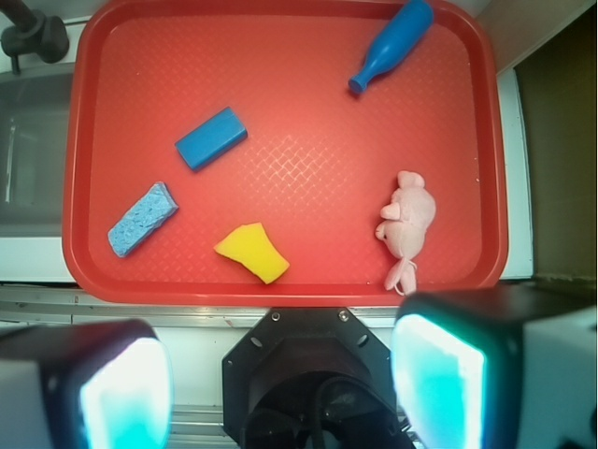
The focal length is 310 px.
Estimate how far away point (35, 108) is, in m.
0.295
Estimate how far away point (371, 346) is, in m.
0.266
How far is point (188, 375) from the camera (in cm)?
27.8
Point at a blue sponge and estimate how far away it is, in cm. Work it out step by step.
Pixel: (142, 219)
Edges: (112, 249), (169, 194)
Size in the image = sqrt((169 - 112)^2 + (249 - 194)^2) = 79 px
Actual size: about 7.1 cm
Distance = focal length * actual size / size in the image = 310 * 7.1 / 79 = 27.9 cm
